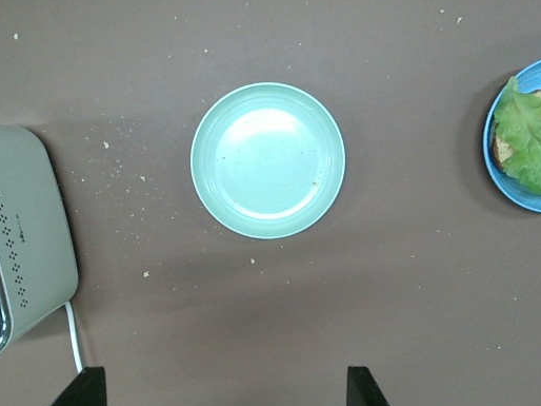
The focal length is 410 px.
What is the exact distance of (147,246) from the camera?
1.832ft

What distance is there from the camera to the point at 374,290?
575 mm

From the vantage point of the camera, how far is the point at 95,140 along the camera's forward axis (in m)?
0.538

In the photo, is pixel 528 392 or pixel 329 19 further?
pixel 528 392

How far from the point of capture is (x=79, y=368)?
571 mm

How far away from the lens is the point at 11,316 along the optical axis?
392 mm

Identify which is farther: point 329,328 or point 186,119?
point 329,328

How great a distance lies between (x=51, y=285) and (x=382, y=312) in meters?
0.439

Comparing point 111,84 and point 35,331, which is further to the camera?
point 35,331

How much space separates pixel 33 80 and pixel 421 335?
63.7 cm

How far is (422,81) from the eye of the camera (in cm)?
54.1

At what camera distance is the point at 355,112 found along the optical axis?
1.784 feet

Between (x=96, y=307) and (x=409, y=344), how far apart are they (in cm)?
45.5

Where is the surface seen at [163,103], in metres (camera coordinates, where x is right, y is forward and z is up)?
(-0.140, 0.535, 0.129)

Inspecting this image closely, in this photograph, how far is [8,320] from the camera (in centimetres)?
39.0

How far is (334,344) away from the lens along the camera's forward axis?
583 millimetres

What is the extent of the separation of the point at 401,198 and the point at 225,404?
0.392 metres

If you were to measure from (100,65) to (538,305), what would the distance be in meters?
0.684

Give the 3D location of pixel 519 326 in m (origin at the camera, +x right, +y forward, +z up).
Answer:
(0.356, 0.587, -0.177)

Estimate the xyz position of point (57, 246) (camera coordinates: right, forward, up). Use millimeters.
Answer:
(-268, 499, -54)

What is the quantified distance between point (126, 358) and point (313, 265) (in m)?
0.304
